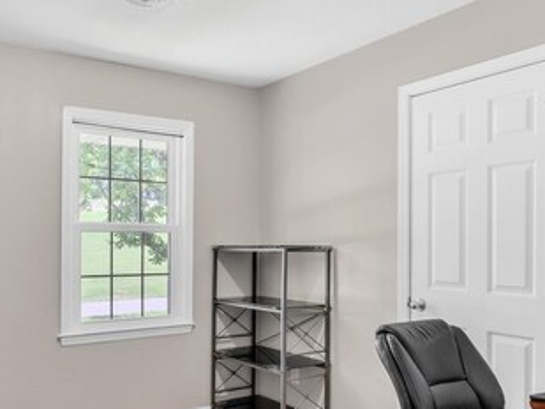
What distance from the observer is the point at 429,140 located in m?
3.18

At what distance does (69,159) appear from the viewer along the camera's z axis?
3433 mm

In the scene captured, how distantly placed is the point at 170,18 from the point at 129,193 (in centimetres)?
126

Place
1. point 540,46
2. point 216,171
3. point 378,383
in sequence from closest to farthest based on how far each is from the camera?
point 540,46
point 378,383
point 216,171

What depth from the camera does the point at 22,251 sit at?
10.6 feet

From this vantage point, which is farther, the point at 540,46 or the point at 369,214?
the point at 369,214

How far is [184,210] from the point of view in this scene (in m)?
3.93

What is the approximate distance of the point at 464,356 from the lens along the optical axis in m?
2.31

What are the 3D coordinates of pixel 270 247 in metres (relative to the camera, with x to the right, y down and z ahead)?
(-0.02, 0.27, 3.54)

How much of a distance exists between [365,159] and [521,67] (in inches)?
38.8

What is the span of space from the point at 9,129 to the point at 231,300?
6.25 feet

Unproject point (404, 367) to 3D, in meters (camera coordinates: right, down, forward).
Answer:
(0.48, 0.60, 2.10)

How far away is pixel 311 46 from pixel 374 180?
0.90 metres

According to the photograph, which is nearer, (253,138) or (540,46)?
(540,46)

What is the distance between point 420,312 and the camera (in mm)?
3167

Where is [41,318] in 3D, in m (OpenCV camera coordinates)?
(-1.41, 0.69, 3.27)

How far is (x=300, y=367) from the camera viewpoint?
3.62m

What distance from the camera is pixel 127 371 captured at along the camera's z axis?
3.60 m

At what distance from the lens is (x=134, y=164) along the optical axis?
3.79 metres

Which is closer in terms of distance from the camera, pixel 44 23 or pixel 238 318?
pixel 44 23

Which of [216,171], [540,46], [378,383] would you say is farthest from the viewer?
[216,171]

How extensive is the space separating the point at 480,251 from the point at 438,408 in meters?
1.04

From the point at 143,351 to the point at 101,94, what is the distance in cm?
173
